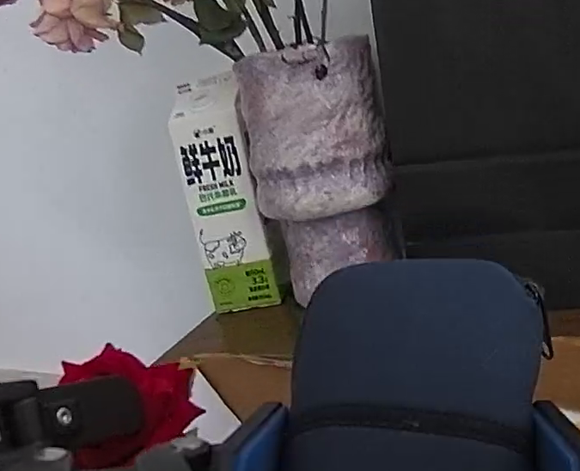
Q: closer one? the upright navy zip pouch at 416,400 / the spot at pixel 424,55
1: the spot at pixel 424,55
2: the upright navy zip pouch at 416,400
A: 2
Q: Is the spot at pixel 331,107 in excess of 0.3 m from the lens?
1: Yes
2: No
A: 1
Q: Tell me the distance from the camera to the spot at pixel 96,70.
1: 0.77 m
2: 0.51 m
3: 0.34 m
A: 1
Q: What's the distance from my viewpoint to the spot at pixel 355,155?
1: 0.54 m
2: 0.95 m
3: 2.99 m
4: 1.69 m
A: 1
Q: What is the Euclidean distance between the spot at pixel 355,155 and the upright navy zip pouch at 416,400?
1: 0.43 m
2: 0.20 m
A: 1
